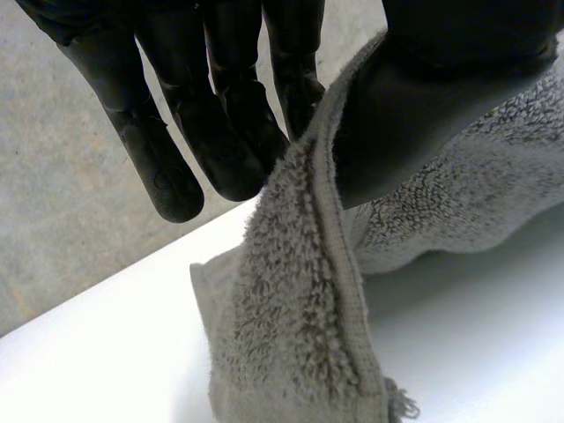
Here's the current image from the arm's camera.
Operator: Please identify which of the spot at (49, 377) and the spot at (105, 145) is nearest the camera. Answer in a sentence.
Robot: In the comparison between the spot at (49, 377) and the spot at (105, 145), the closer to the camera is the spot at (49, 377).
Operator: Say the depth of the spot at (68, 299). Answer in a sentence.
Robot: The camera is separated from the spot at (68, 299) by 20.9 inches.
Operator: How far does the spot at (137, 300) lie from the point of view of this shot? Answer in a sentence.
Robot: Relative to the camera, the spot at (137, 300) sits at a depth of 17.9 inches.
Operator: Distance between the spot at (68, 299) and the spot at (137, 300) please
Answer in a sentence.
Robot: distance from the spot at (68, 299) to the spot at (137, 300) is roughly 6.3 inches
